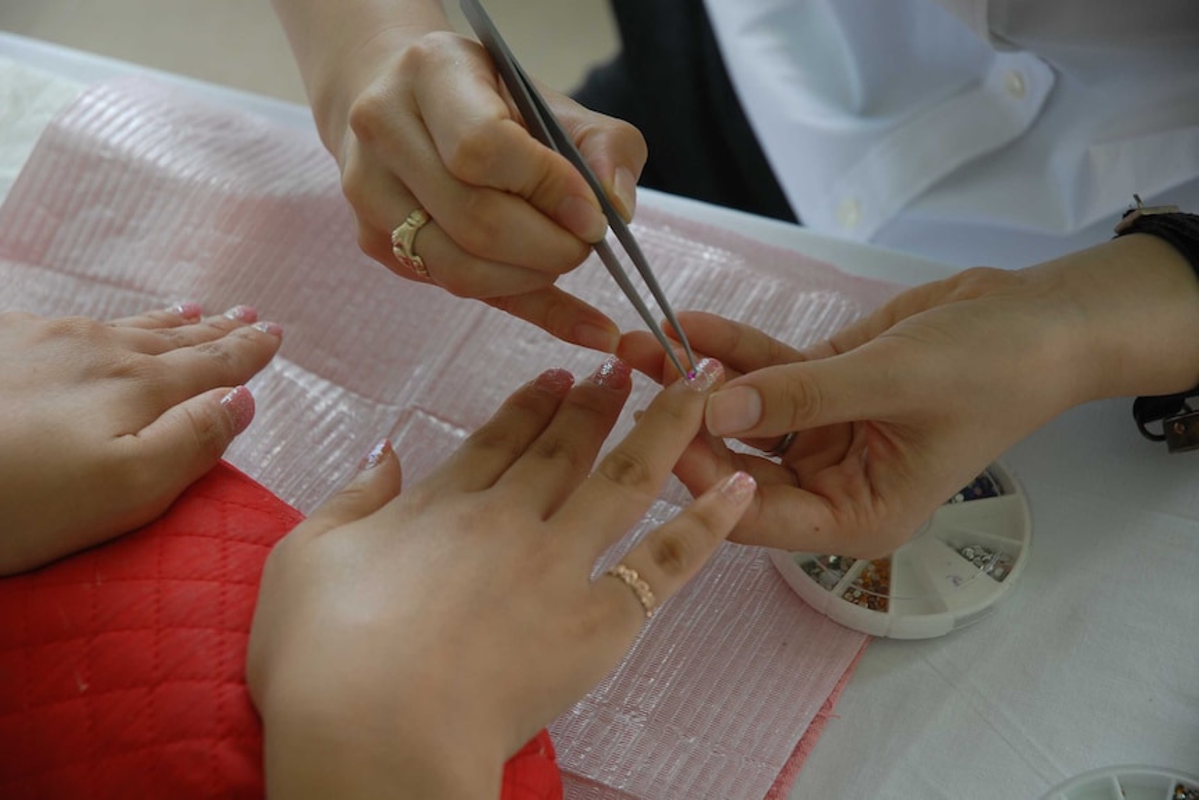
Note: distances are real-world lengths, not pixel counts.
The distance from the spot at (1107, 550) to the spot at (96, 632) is 12.0 inches.
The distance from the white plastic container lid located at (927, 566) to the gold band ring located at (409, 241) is 7.4 inches.
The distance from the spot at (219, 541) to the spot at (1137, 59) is 13.7 inches.
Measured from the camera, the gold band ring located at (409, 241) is 18.7 inches away.
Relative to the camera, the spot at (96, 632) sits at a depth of 17.5 inches.
